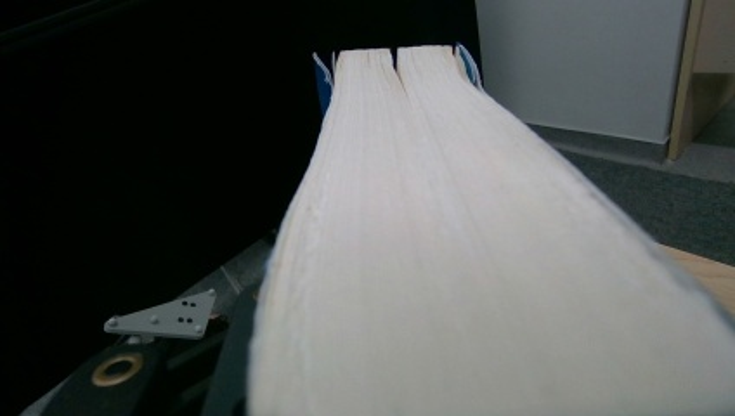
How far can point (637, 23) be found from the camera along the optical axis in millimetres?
1163

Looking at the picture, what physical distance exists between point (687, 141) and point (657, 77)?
1.003ft

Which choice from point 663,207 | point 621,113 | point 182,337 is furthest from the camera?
point 621,113

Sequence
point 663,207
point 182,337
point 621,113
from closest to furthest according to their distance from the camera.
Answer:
point 182,337
point 663,207
point 621,113

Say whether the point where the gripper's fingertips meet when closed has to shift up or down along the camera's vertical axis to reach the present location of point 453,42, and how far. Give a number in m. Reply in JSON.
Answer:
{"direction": "up", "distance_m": 0.606}

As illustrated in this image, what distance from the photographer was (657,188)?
4.111 ft

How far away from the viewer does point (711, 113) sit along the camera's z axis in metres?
1.397

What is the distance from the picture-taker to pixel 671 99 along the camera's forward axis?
122.5 centimetres

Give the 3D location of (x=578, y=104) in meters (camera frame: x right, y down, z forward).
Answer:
(0.818, -0.398, 1.446)

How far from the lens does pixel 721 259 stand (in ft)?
3.261

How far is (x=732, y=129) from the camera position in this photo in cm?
135.8

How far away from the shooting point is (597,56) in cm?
129.6

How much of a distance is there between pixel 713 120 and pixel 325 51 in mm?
1492

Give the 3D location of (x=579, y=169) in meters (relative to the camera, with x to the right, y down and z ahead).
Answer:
(0.827, -0.150, 1.452)

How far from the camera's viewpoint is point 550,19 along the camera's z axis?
4.376ft

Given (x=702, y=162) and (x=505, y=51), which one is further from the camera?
(x=505, y=51)

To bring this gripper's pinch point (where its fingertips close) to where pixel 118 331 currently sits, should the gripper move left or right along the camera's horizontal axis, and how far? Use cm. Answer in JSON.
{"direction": "left", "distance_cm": 20.4}

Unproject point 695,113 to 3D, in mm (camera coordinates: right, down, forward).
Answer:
(1150, -329, 1304)

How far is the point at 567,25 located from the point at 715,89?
0.583 metres

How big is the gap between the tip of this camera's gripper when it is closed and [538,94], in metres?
1.649

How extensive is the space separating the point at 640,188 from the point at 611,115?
0.297 m

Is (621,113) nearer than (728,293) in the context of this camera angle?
No

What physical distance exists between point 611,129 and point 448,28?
2.378 feet

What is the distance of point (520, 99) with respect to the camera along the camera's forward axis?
1609 mm

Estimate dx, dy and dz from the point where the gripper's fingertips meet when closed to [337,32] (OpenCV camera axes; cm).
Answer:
(-11.6, -65.6, 127.4)

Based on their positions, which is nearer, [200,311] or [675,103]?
[200,311]

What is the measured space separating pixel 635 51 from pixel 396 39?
0.816m
